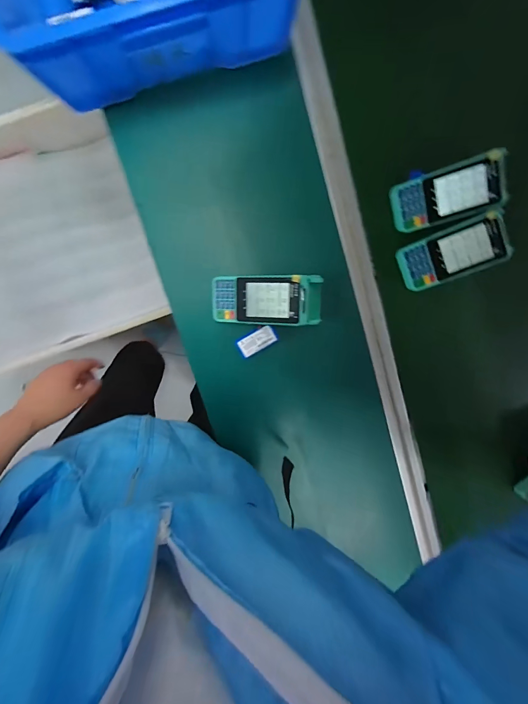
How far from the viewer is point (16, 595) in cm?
17.7

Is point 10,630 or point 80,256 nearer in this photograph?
point 10,630

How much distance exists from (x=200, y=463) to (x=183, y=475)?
0.031 meters

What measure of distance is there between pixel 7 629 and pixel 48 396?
12.98 inches

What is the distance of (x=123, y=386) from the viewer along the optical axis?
103.1cm

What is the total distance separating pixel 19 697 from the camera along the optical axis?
0.472 ft

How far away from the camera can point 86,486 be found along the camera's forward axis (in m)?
0.340

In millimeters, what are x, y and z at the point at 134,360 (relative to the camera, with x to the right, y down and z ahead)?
(-448, 25, 1130)

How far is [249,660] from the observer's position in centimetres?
16.7

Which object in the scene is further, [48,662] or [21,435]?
[21,435]

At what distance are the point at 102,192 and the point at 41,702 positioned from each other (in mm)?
893

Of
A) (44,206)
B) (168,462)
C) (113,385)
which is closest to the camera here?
(168,462)

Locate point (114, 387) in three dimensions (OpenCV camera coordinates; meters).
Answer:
(-0.464, 0.106, 1.013)

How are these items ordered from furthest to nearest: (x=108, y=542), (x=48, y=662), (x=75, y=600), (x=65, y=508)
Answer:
(x=65, y=508) → (x=108, y=542) → (x=75, y=600) → (x=48, y=662)

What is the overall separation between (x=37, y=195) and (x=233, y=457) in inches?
30.34

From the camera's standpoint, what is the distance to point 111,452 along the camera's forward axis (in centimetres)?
39.0

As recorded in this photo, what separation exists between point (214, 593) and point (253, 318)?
391mm

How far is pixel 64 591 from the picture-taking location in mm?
183

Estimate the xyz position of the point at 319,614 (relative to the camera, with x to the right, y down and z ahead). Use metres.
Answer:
(0.034, 0.164, 0.218)

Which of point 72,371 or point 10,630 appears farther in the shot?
point 72,371

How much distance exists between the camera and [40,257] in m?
0.790

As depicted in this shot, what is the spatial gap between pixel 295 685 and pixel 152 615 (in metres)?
0.080

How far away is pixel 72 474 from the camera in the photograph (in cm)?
34.8
